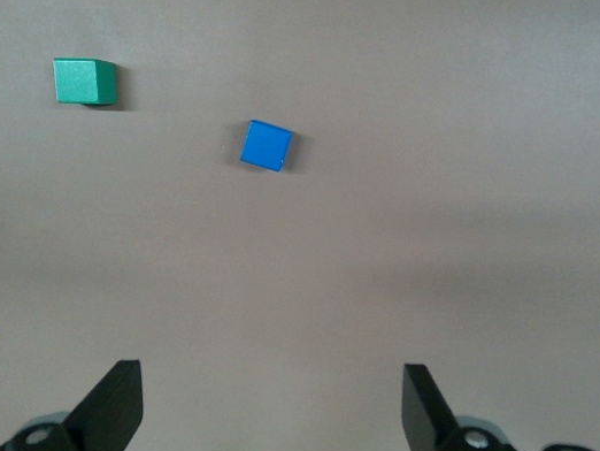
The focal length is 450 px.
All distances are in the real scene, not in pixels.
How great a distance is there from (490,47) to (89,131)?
0.512 m

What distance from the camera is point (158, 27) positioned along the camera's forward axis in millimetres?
531

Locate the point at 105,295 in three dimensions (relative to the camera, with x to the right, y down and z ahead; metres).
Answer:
(-0.269, 0.096, 0.620)

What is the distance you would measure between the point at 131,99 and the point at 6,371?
1.436ft

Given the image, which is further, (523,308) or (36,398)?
(36,398)

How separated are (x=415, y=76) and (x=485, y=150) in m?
0.132

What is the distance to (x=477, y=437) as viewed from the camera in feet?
0.343

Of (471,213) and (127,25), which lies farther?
(471,213)

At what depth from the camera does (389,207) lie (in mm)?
585

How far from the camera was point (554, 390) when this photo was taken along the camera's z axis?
2.141ft

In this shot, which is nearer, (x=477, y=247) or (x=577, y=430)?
(x=477, y=247)

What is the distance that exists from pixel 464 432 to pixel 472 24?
1.768 feet

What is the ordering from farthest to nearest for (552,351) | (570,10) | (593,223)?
(552,351), (593,223), (570,10)

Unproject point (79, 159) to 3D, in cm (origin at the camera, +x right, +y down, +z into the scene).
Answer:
(-28.4, -8.6, 57.2)

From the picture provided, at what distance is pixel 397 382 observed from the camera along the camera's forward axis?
2.136 feet

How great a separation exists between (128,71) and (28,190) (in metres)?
0.207

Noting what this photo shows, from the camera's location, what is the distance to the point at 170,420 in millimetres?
671

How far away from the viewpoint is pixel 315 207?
0.586m

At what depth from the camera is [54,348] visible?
64.2 centimetres

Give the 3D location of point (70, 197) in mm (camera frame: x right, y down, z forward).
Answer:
(-301, -37, 585)

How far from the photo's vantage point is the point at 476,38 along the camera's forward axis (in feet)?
1.741

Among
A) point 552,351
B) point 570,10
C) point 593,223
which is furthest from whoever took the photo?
point 552,351

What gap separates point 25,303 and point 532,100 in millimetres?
730
